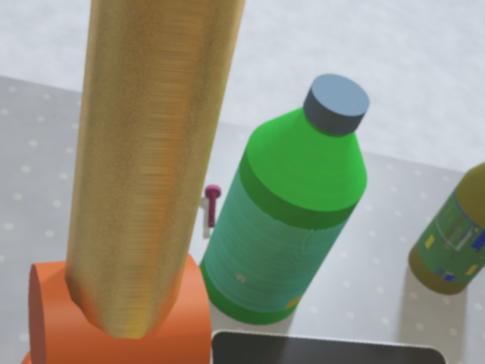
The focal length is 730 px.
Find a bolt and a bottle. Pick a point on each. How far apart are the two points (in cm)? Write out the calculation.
Bolt: at (212, 196), depth ≈ 49.0 cm
Bottle: at (287, 204), depth ≈ 36.3 cm
Gap in the image plane ≈ 4.3 cm
Depth gap = 49.0 − 36.3 = 12.7 cm
Straight-line distance = √(gap in the image plane² + depth gap²) = √(4.3² + 12.7²) = 13.4 cm
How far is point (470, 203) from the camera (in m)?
0.447
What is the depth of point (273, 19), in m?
2.094
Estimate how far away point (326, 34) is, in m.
2.117
